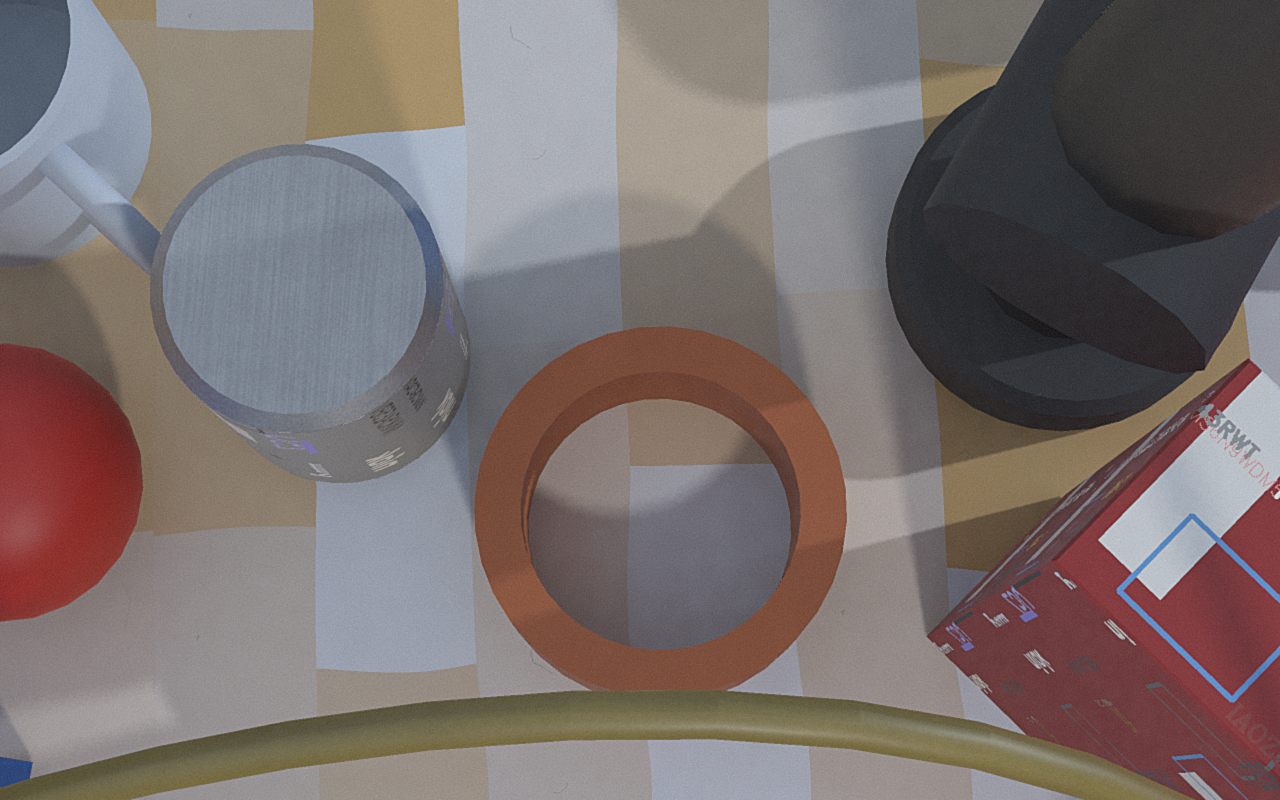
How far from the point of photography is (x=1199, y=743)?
0.536 m

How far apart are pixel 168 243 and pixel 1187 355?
252mm

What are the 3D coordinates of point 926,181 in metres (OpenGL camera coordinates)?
(0.081, 0.062, -0.722)

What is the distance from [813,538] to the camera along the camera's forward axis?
693 millimetres

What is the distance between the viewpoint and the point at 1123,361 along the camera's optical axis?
714 millimetres

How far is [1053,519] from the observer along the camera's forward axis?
66.5cm

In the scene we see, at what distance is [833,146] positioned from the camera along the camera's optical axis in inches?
29.90

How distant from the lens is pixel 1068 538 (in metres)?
0.523

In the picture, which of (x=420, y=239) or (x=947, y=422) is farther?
(x=947, y=422)

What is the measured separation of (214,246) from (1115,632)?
254 millimetres

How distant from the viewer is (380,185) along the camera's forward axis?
0.645m

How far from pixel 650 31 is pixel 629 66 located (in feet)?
0.041

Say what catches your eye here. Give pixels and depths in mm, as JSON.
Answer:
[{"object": "mug", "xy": [69, 135], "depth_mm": 680}]

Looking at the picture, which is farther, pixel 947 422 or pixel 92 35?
pixel 947 422

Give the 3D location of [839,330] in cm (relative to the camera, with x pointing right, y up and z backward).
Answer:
(5.8, 2.0, -75.1)

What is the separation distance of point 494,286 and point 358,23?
0.296 feet

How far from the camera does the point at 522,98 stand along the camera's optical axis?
0.762m

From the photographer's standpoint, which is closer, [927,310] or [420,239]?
[420,239]
